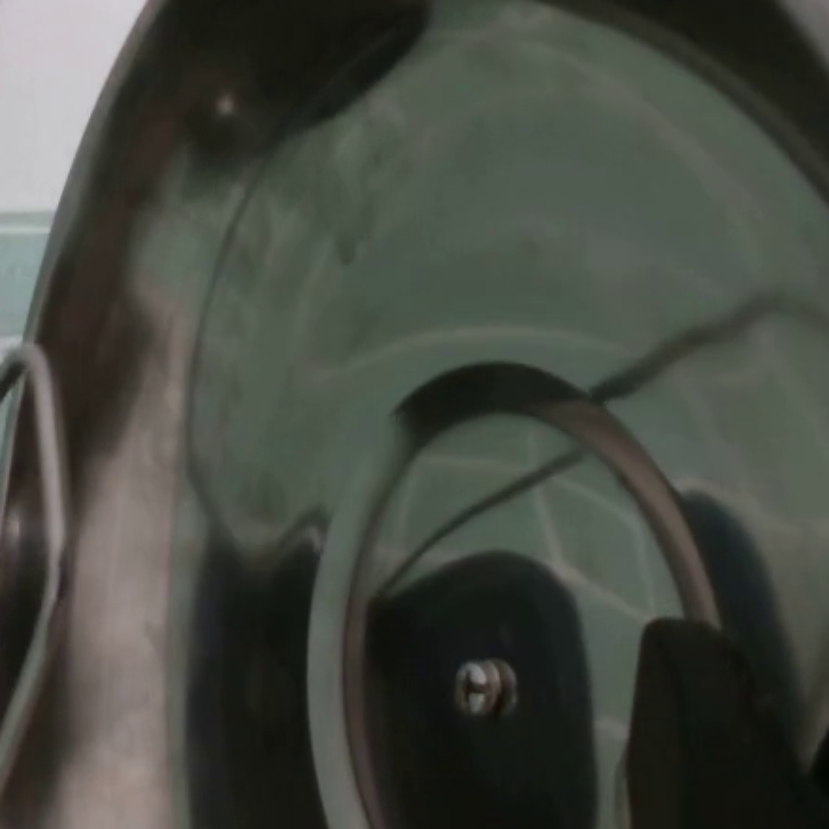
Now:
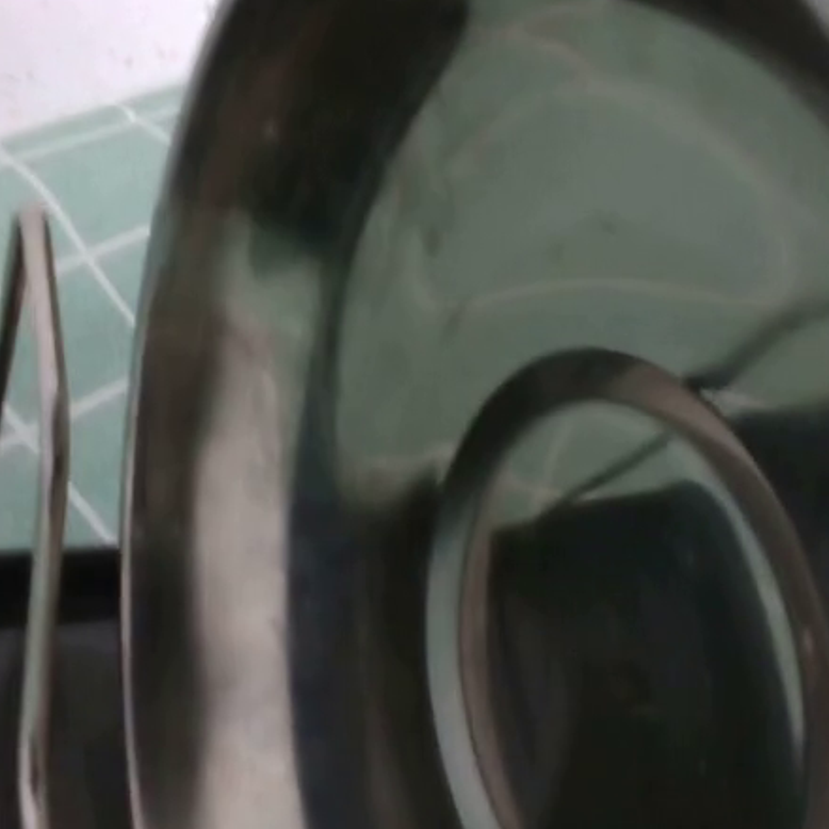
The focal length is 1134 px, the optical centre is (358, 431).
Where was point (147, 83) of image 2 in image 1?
hidden
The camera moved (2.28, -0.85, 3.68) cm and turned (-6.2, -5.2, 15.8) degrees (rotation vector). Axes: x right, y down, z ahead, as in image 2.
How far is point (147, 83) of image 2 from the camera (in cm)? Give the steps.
In image 1: hidden, so can't triangulate
Depth ≈ 42.3 cm
